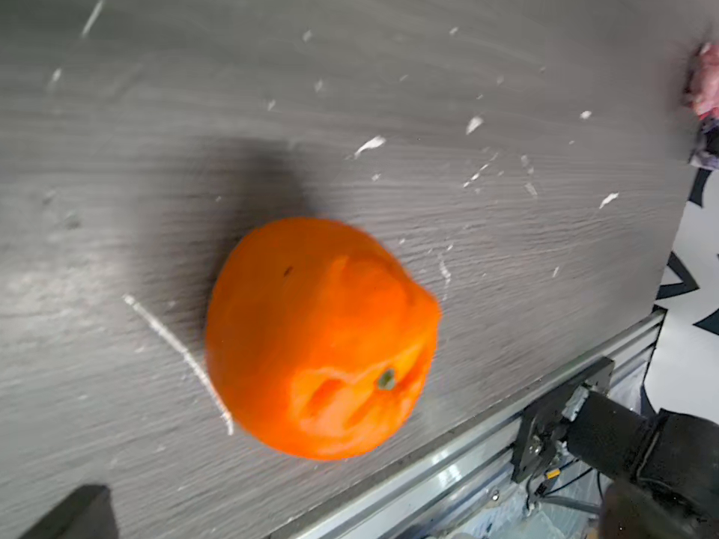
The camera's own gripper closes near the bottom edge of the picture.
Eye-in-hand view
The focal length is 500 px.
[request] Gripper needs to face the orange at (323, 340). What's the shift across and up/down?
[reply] 5 millimetres to the left, 2 millimetres up
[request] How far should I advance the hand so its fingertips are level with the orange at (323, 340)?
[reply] 48 millimetres
